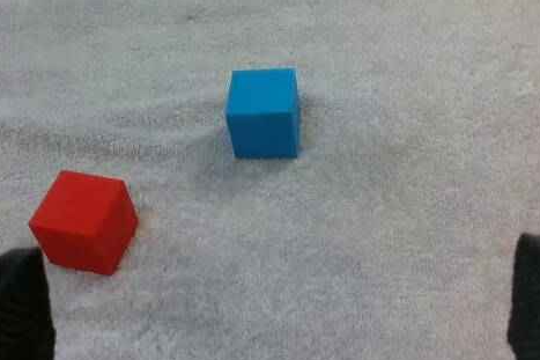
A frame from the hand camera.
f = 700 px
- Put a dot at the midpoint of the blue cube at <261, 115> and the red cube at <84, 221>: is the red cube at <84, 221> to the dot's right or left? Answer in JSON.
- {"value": "left"}
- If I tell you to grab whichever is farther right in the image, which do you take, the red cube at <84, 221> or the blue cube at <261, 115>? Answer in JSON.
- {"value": "the blue cube"}
